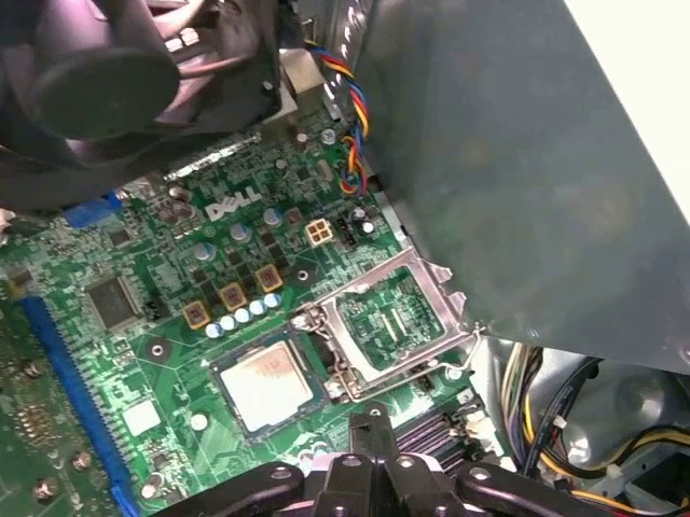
### How far apart are the surface at <314, 264> and the grey case wall at <485, 163> in real space, point to point?
0.105 metres

### Tell me how far into the scene the surface at <314, 264> sits, measured from the camera.
0.208 metres

### Which is the more faraway one, the cpu at <267, 386> or the grey case wall at <485, 163>?
The cpu

### For the surface at <634, 177> and the surface at <555, 279>, whose distance to the camera is larger?
The surface at <555, 279>

### What distance separates the surface at <175, 406> from the camera?
0.195 metres

### Give me the depth of the surface at <667, 449>.
0.225 metres

